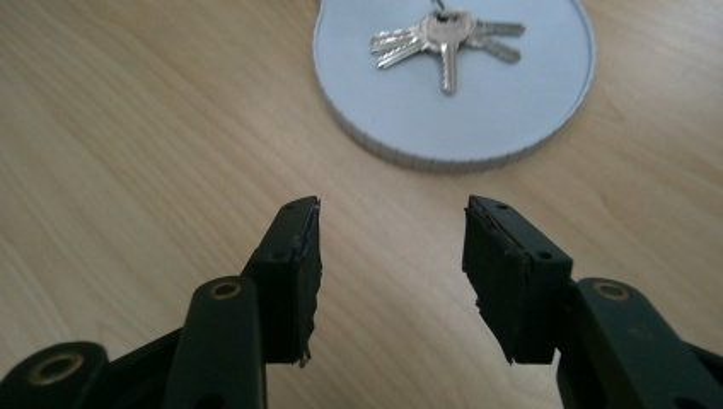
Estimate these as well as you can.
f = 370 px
Distance of pixel (476, 109) from the lens?
Answer:
8.3 inches from the camera.
camera to pixel (242, 17) distance pls
Answer:
Looks like 10.2 inches.
How far does pixel (440, 111) lie from the point of view of this shot?
Answer:
Estimated at 8.3 inches.
Camera-to-pixel (415, 249) range?
Answer:
Maybe 7.8 inches.
Along the viewing direction, how far away is pixel (306, 195)?
Answer:
The depth is 8.3 inches.
Estimate depth: pixel (638, 190).
Answer:
Roughly 7.9 inches.
